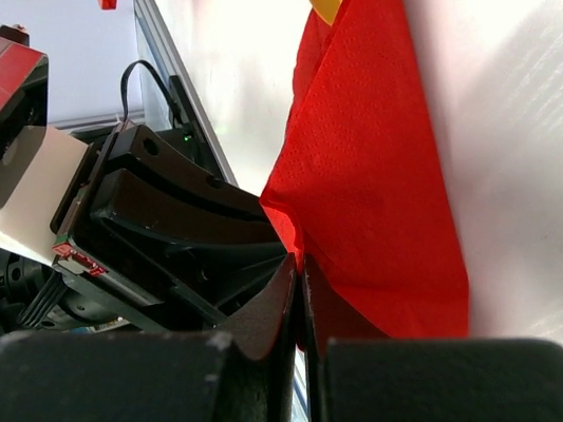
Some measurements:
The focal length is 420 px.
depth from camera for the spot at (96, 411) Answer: approximately 3.0 cm
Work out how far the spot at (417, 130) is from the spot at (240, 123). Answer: approximately 22.3 cm
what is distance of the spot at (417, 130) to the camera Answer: approximately 15.3 cm
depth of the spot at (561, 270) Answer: approximately 12.5 cm
